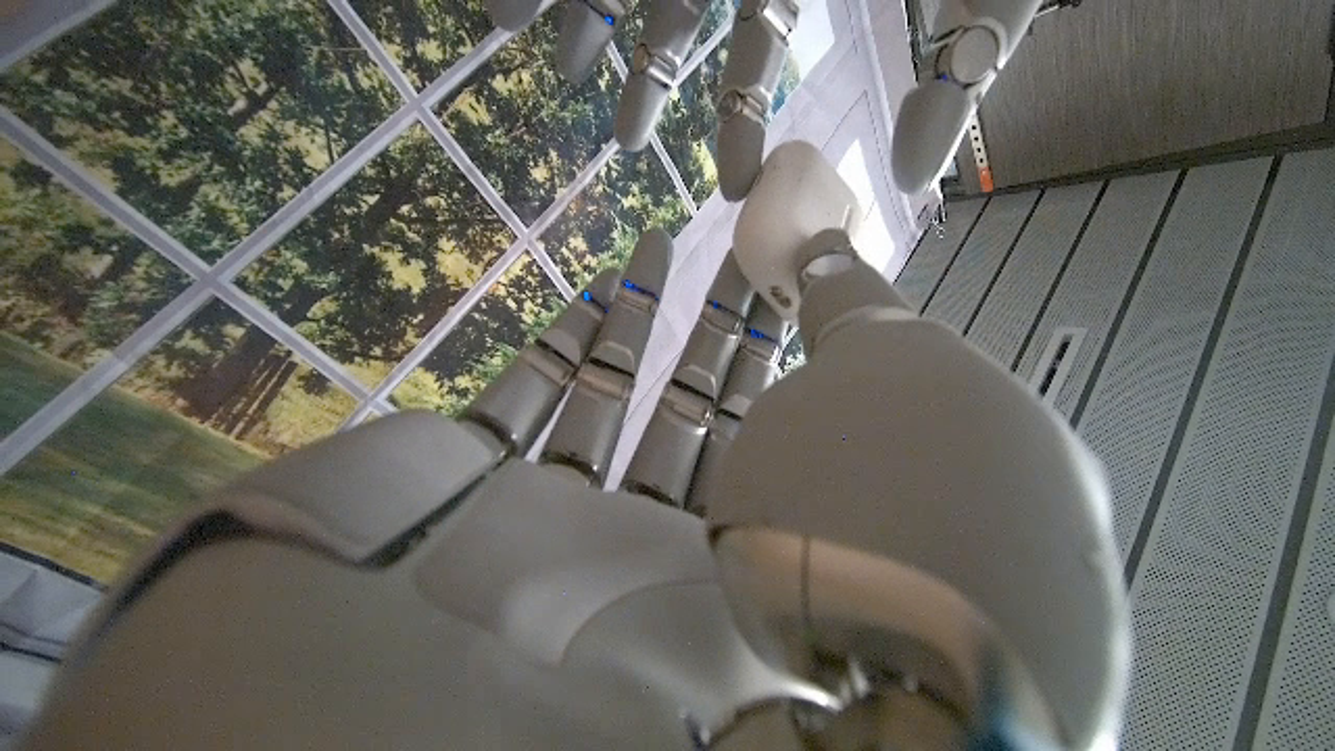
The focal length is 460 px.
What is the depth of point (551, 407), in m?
0.121
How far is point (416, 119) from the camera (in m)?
0.391
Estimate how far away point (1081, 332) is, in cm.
144.7
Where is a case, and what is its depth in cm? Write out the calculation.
Position in the image: (789, 205)
Edges: (749, 281), (831, 165)
Size in the image = sqrt((831 - 749)^2 + (281 - 165)^2) = 142 px
Actual size ≈ 4.2 cm
Distance from the camera = focal length * actual size / size in the image = 460 * 4.2 / 142 = 13.6 cm
